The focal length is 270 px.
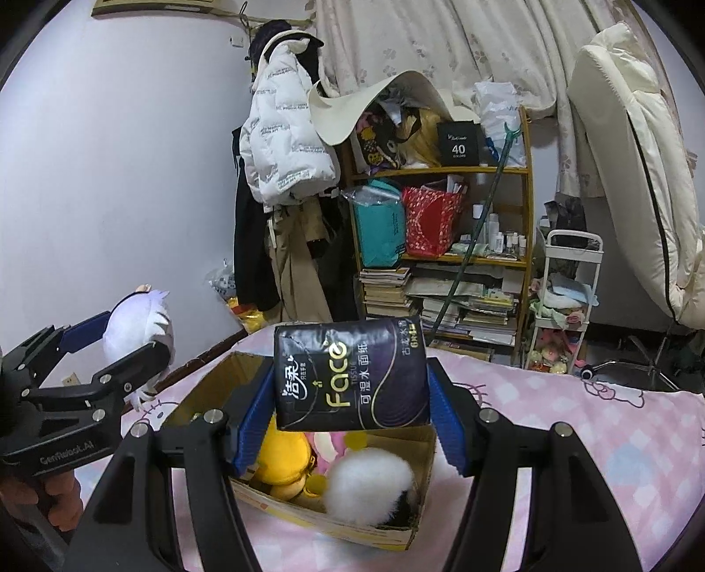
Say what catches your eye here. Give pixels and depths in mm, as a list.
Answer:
- black Face tissue pack (350, 376): 102 mm
- yellow plush (282, 458): 237 mm

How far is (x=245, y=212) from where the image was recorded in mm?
1002

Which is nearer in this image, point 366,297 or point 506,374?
point 506,374

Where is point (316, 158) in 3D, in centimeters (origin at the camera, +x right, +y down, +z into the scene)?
(-10.5, -40.6, 75.0)

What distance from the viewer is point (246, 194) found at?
980mm

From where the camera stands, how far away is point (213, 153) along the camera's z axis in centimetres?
104.5

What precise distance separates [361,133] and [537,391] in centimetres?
93.1

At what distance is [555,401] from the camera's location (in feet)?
0.93

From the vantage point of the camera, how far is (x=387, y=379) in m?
0.10

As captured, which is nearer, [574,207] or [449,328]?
[574,207]

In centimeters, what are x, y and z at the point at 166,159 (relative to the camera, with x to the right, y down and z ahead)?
(-79.6, -57.5, 87.4)

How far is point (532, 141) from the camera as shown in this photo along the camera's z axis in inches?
31.25

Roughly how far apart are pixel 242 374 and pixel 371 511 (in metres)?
0.25

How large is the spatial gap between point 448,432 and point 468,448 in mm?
15

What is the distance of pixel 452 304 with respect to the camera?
102.3cm

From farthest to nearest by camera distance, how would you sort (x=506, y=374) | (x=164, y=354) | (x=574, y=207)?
1. (x=574, y=207)
2. (x=506, y=374)
3. (x=164, y=354)

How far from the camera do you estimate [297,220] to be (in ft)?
3.55

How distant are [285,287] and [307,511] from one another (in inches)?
42.00
